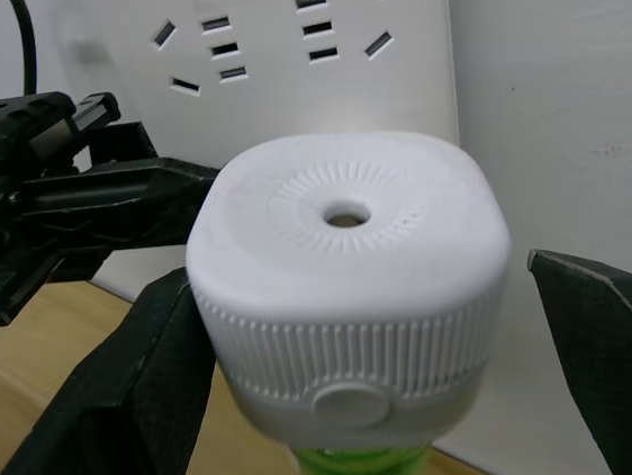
If two balls were rolled at equal speed straight from the camera, one to the white cap @ (x=351, y=330) and one to the green bottle @ (x=334, y=471), which object would be hit first, the green bottle @ (x=334, y=471) or the white cap @ (x=351, y=330)?
=> the white cap
If depth is the z coordinate along the optical axis, pointing away from the lens, is the depth of the green bottle @ (x=334, y=471) higher than that of the white cap @ (x=351, y=330)?
=> yes
